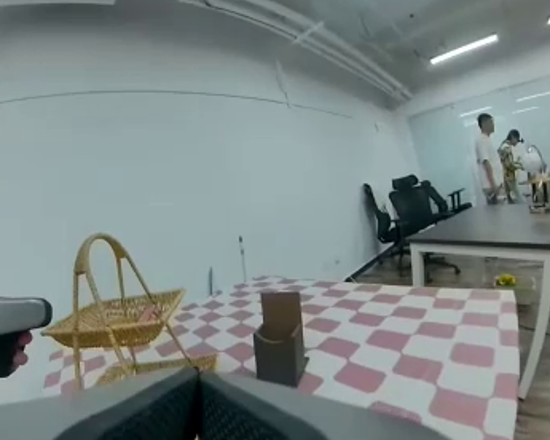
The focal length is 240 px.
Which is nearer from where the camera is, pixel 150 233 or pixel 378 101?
pixel 150 233

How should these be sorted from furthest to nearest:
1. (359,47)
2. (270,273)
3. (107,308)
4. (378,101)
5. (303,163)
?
1. (378,101)
2. (359,47)
3. (303,163)
4. (270,273)
5. (107,308)

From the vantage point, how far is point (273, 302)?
0.458 m

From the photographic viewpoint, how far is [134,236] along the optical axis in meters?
1.278

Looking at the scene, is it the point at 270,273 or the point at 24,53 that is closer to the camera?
the point at 24,53

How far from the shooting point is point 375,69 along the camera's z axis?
10.912 ft

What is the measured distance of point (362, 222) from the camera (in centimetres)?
325.6

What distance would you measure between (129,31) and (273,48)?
1675mm

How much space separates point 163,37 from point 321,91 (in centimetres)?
209.9

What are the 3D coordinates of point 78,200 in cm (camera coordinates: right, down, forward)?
(-108.6, -14.2, 106.3)

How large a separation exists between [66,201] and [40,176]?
0.711 ft

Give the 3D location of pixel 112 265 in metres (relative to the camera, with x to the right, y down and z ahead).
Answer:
(-0.927, 0.257, 1.157)

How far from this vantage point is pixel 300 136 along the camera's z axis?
2.607m

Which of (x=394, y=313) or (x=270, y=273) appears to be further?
(x=270, y=273)

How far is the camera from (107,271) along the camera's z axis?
3.703ft

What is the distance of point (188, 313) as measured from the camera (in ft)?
2.685

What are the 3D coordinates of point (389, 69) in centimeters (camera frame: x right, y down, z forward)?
(206.0, -251.4, 386.5)

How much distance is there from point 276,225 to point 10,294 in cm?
200.1

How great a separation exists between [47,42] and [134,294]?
6.093 ft

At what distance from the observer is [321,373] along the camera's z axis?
16.29 inches

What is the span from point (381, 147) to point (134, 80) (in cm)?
392.8

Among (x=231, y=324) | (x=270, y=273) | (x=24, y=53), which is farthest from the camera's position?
(x=270, y=273)

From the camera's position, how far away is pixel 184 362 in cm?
41.2
